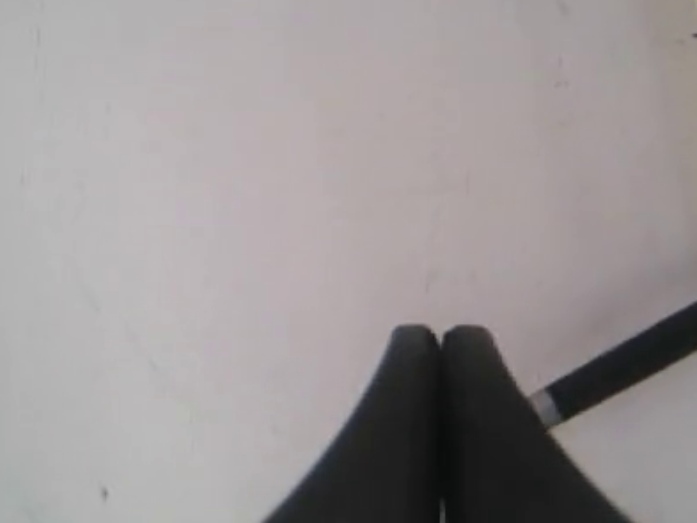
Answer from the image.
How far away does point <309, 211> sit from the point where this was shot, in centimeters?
Its depth is about 23.0cm.
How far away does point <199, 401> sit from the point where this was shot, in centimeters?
Its depth is about 24.4cm.
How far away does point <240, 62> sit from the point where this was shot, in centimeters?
Its depth is about 22.2cm.
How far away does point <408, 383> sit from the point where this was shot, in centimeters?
Its depth is about 10.0cm.
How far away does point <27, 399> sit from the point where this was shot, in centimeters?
Its depth is about 24.5cm.
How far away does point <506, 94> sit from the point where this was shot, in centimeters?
Its depth is about 22.1cm.
